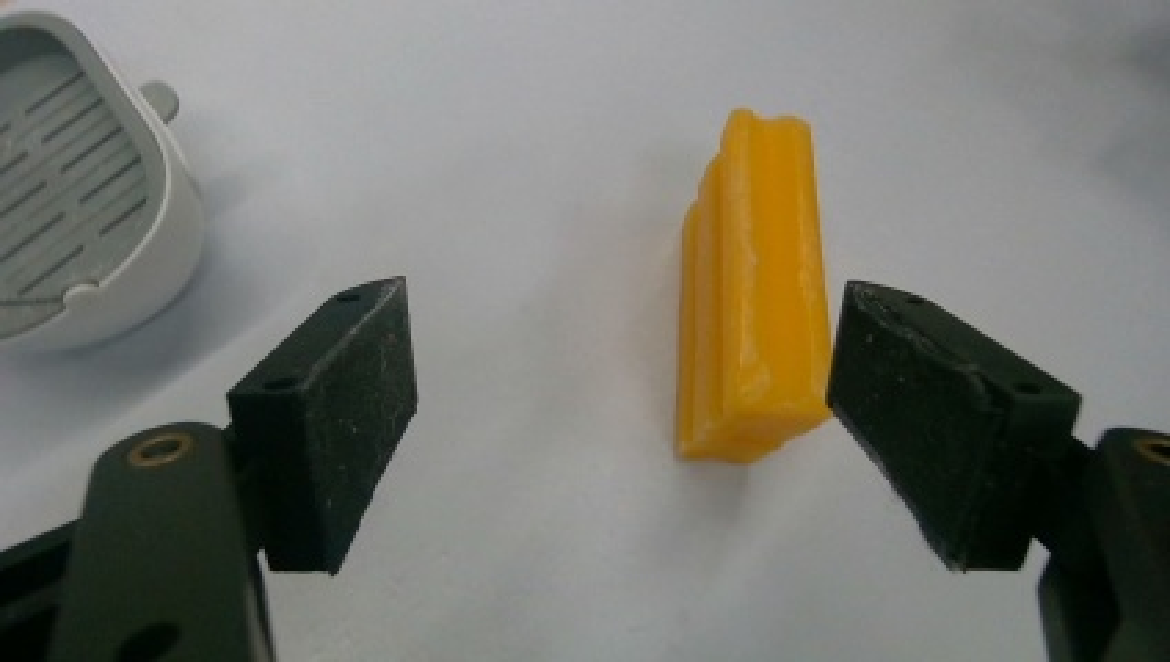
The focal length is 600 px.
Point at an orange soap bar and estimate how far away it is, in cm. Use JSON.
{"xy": [754, 324], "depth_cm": 17.0}
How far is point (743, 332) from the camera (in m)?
0.17
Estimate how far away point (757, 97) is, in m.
0.30
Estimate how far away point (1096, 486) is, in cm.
6.6
